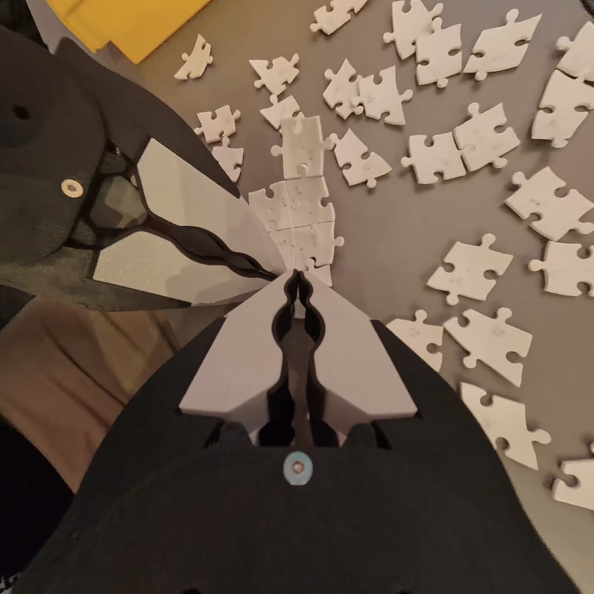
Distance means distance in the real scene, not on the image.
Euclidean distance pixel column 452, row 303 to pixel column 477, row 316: 0.5 in
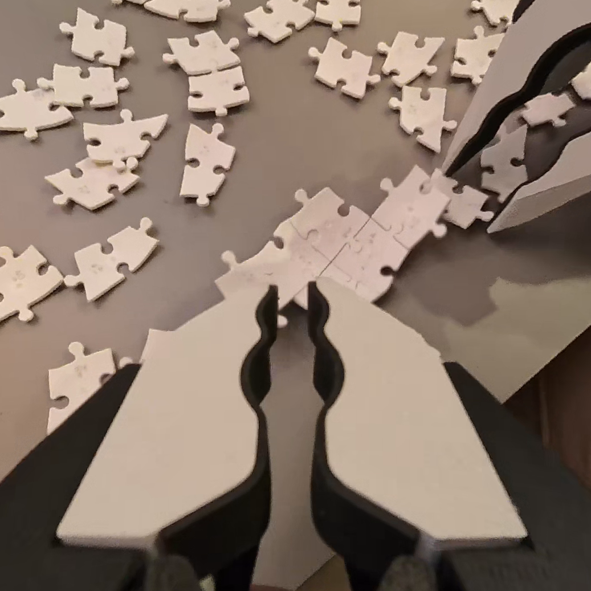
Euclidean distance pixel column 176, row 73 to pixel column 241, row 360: 8.1 in
